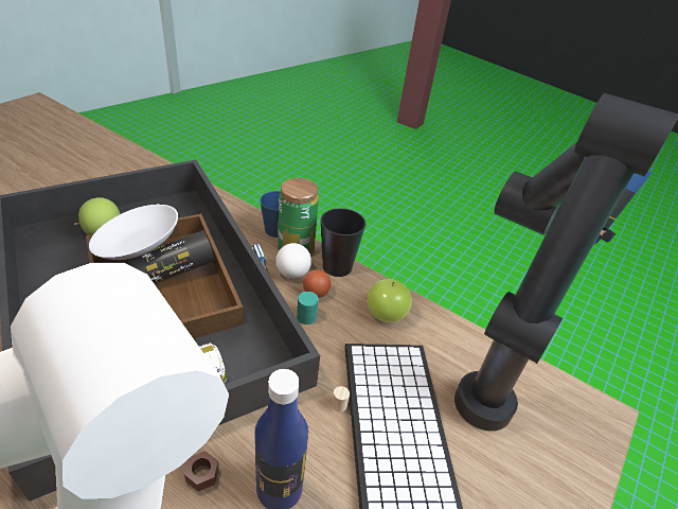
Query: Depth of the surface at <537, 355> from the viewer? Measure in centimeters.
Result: That's 61.2 centimeters.
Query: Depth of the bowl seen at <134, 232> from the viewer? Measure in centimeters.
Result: That's 90.4 centimeters.
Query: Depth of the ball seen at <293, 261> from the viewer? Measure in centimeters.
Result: That's 89.1 centimeters.
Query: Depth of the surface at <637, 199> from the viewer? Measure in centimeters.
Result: That's 249.0 centimeters.
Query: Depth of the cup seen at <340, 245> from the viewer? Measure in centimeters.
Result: That's 88.9 centimeters.
